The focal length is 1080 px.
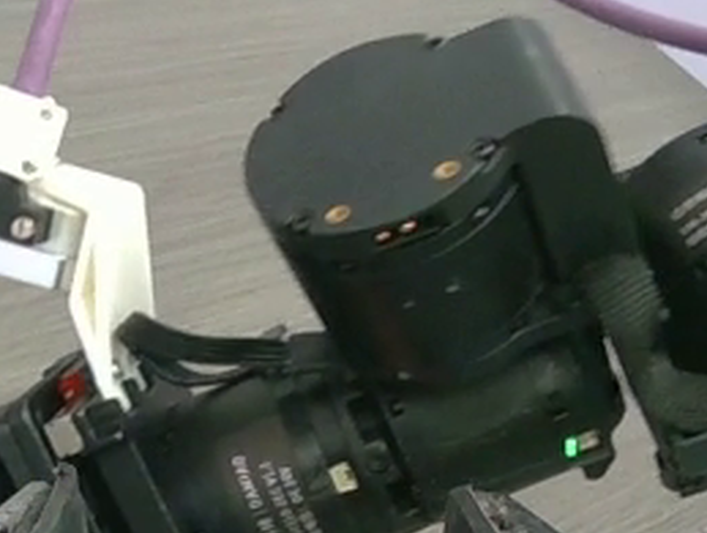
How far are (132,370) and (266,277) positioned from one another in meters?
0.323

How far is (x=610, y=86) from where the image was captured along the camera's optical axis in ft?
2.903

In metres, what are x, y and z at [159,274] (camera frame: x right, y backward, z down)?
(-0.103, -0.566, 0.005)

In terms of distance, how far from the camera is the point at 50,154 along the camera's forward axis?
0.258 meters

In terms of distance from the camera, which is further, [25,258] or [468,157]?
[25,258]

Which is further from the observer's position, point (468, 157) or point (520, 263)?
point (520, 263)

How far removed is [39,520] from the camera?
0.123 m

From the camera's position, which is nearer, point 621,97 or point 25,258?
point 25,258

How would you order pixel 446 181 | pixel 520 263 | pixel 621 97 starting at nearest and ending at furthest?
pixel 446 181
pixel 520 263
pixel 621 97

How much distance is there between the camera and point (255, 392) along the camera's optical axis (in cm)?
26.6

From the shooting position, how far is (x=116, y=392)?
0.252m

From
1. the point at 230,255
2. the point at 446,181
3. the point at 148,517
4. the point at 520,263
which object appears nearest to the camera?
the point at 446,181

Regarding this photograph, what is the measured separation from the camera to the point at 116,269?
10.60 inches

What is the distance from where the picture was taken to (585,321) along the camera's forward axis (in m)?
0.241

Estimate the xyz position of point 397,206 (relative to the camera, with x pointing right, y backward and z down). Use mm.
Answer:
(8, -200, -11)

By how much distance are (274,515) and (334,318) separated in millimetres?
59

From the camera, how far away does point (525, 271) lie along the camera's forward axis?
22.5 cm

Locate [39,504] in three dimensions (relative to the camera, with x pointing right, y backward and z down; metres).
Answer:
(-0.039, -0.130, 0.030)

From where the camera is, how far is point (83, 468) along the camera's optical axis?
0.248 metres

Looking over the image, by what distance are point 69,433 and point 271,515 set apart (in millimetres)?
53

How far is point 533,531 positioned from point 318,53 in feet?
2.256

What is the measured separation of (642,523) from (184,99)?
0.377 m

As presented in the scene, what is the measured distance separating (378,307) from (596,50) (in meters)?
0.758
